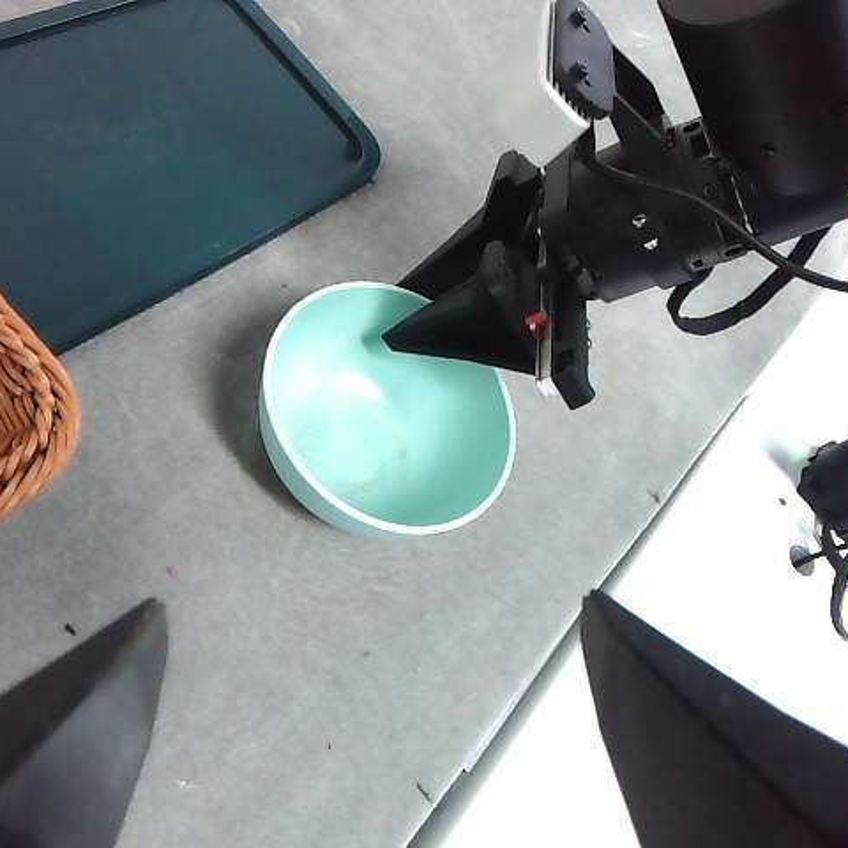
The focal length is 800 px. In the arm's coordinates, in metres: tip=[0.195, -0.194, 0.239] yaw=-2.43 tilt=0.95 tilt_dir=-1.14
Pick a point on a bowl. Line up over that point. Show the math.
Bowl: at (393, 442)
Where the gripper would land: (171, 790)
Offset right in the image ~ 0.086 m
Offset up in the image ~ 0.160 m
Image right, in the arm's axes = (cos(yaw), sin(yaw)) = (cos(-2.43), sin(-2.43)) = (-0.757, -0.653)
Image up, in the arm's axes = (-sin(yaw), cos(yaw)) = (0.653, -0.757)
Move = offset right * image right + offset up * image up = 0.086 * (-0.757, -0.653) + 0.160 * (0.653, -0.757) = (0.039, -0.177) m
New position = tip + move = (0.195, -0.194) + (0.039, -0.177) = (0.234, -0.371) m
Distance to move = sqrt(0.039**2 + (-0.177)**2) = 0.181 m
Lined up before the move (within 0.02 m)? 0.181 >= 0.02, so no
